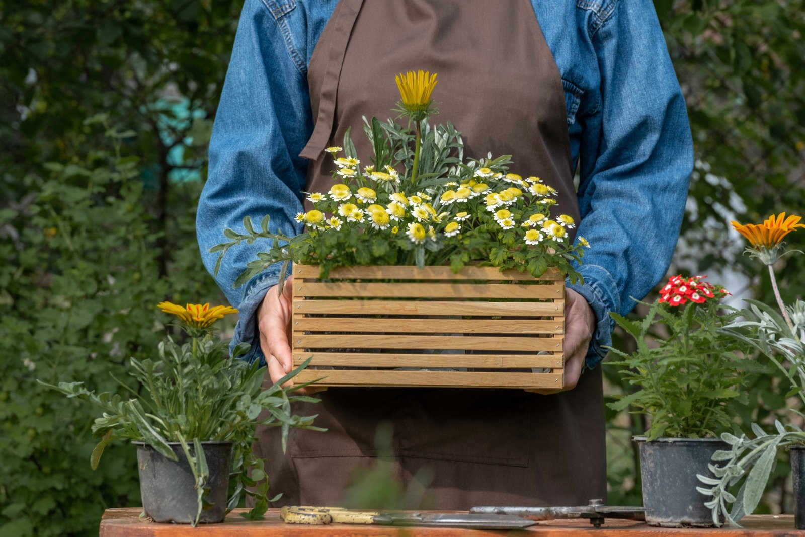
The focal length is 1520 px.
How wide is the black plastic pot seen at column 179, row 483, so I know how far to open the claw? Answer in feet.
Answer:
0.3 ft
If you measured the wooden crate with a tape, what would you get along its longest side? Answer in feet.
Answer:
1.0 ft
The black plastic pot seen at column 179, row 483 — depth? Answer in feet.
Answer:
5.3 ft
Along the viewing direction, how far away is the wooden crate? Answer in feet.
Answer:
5.6 ft
